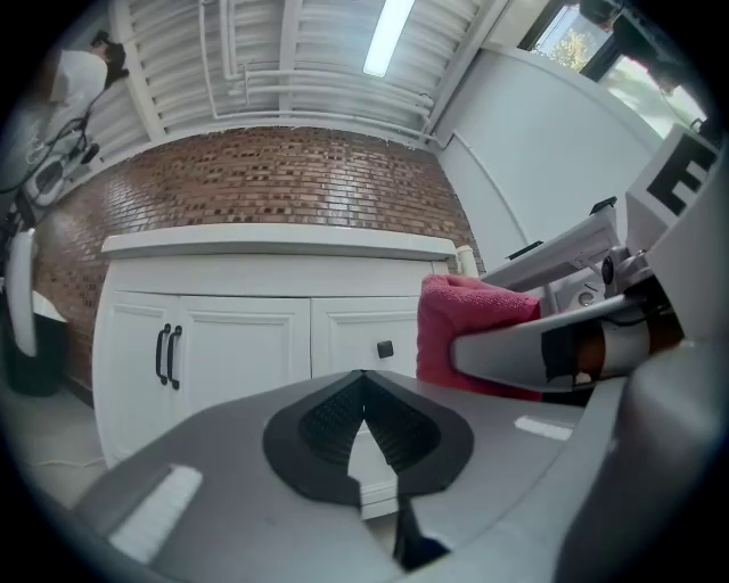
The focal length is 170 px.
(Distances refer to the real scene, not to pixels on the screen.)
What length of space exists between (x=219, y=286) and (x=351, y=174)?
1.332 meters

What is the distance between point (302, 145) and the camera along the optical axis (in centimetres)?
125.0

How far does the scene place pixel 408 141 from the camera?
174.4 centimetres

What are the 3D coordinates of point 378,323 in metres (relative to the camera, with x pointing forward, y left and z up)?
(0.341, -0.028, -0.071)

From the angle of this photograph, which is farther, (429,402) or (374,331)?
(374,331)

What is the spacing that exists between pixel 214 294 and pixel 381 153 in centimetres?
188.2

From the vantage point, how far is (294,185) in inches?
41.77

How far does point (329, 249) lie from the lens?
1.141ft

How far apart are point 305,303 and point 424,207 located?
1.365 metres

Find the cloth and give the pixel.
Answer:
(468, 323)

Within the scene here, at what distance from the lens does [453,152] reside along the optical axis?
149.8cm

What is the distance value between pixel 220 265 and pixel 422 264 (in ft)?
1.516

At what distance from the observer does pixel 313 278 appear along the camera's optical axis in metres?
0.339

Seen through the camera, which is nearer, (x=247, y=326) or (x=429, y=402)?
(x=429, y=402)

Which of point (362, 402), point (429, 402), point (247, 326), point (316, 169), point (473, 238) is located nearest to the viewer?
point (429, 402)

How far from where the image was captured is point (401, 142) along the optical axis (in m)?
1.684

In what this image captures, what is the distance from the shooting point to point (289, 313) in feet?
1.000

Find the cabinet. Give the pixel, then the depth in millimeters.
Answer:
[273, 330], 291 millimeters

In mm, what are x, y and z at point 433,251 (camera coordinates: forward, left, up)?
(390, -164, 91)
